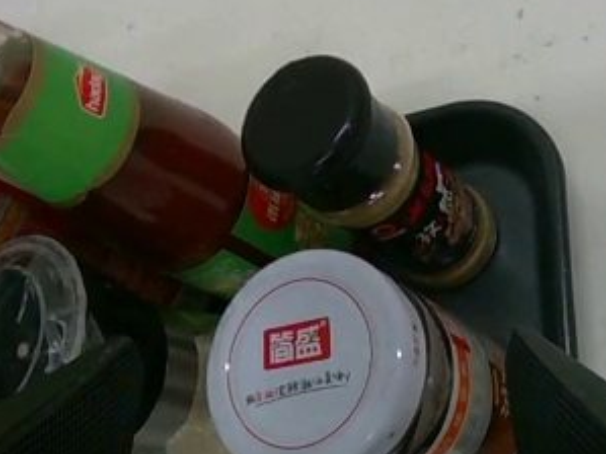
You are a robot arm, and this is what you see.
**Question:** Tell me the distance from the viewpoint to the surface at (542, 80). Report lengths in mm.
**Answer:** It's roughly 304 mm from the lens.

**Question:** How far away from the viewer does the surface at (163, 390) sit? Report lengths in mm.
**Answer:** Looks like 233 mm.

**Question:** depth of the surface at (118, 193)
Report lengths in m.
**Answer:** Depth: 0.225 m.

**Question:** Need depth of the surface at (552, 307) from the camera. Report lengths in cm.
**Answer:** It's 25.8 cm away.

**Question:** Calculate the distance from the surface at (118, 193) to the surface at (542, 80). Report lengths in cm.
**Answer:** My estimate is 17.0 cm.

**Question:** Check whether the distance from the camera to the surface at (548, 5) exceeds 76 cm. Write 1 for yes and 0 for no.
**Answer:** 0

